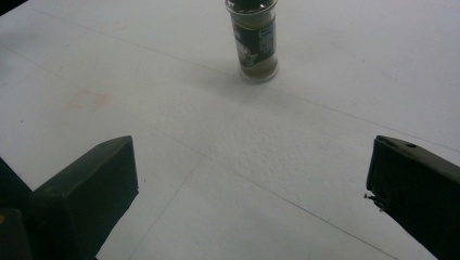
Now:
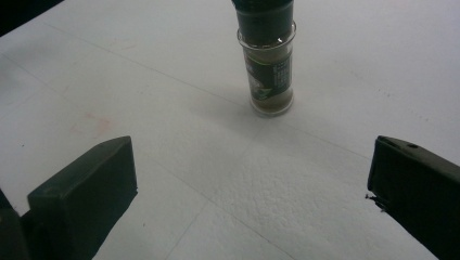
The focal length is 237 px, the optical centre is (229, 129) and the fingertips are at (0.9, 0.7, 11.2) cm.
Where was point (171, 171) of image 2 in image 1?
[168, 134]
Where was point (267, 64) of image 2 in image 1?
[252, 29]
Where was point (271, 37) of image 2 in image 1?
[256, 2]
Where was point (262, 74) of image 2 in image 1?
[248, 39]
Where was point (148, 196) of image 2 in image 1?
[147, 157]
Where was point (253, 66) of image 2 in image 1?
[240, 32]
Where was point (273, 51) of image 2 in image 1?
[258, 16]
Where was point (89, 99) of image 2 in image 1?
[84, 76]
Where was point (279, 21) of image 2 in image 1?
out of view
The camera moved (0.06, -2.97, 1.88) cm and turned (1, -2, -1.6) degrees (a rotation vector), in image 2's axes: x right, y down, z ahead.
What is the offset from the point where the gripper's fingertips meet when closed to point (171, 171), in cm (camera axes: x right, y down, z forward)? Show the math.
Match in image 1: (168, 134)
Lens distortion: small
Corrected for the turn = (168, 134) rotated by (-1, 2, 1.6) degrees = (177, 137)
Shift in y = 137 - 171 = -34 px
Pixels from centre = 137 - 129 = 8 px
Depth = (focal length * move down - pixels from centre * move ahead) / shift = (237 * (-2.97) - 8 * 1.88) / (-34) = (-703.89 - 15.04) / (-34) = -718.93 / (-34) = 21.1 cm
Right of the camera = (x - centre x) * depth / focal length = (171 - 229) * 21.1 / 237 = -5.2 cm
Down from the camera = (y - centre y) * depth / focal length = (171 - 129) * 21.1 / 237 = 3.7 cm
From the fingertips = (right, down, depth) - fingertips = (-5.2, 3.7, 21.1) - (0.9, 0.7, 11.2) = (-6.1, 3.0, 9.9) cm
Would the fingertips close on that exact spot? no
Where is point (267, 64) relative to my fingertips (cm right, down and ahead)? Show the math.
Match in image 1: (252, 29)
Lens distortion: small
Corrected for the turn = (252, 29) rotated by (-1, 2, 1.6) degrees = (263, 34)
Shift in y = 34 - 64 = -30 px
Pixels from centre = 34 - 129 = -95 px
Depth = (focal length * move down - pixels from centre * move ahead) / shift = (237 * (-2.97) - (-95) * 1.88) / (-30) = (-703.89 - (-178.6)) / (-30) = -525.29 / (-30) = 17.5 cm
Right of the camera = (x - centre x) * depth / focal length = (267 - 229) * 17.5 / 237 = 2.8 cm
Down from the camera = (y - centre y) * depth / focal length = (64 - 129) * 17.5 / 237 = -4.8 cm
From the fingertips = (right, down, depth) - fingertips = (2.8, -4.8, 17.5) - (0.9, 0.7, 11.2) = (1.9, -5.5, 6.3) cm
Would the fingertips close on that exact spot? no
